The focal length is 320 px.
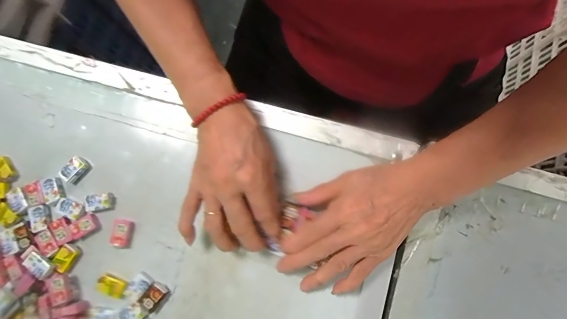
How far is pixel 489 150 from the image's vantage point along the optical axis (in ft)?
0.87

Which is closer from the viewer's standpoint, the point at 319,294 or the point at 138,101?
the point at 319,294

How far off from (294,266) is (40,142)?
0.995 ft

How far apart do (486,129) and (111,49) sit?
0.85 m

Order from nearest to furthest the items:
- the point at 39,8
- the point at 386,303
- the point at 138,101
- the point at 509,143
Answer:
the point at 509,143 → the point at 386,303 → the point at 138,101 → the point at 39,8

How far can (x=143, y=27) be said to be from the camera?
0.914 ft

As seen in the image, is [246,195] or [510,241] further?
[510,241]

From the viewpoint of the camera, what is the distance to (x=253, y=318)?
0.32m

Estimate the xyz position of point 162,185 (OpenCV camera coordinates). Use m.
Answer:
(-0.127, 0.028, 0.337)

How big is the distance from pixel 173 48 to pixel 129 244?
200 millimetres

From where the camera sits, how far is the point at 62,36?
0.65 meters

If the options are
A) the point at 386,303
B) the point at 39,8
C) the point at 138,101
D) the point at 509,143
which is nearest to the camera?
the point at 509,143

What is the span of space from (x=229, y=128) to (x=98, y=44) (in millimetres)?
656

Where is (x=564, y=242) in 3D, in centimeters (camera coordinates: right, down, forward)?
(27.7, 8.2, 31.6)

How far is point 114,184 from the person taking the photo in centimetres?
33.8

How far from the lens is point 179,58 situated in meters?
0.28

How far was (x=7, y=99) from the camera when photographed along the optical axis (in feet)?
1.21

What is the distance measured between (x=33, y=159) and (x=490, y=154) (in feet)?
1.46

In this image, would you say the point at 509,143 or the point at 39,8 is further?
the point at 39,8

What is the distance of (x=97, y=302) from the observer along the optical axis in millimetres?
324

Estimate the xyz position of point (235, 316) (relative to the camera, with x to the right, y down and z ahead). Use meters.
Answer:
(-0.047, 0.154, 0.316)

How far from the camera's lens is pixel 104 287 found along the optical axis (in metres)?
0.32

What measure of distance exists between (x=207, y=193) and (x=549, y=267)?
336 millimetres
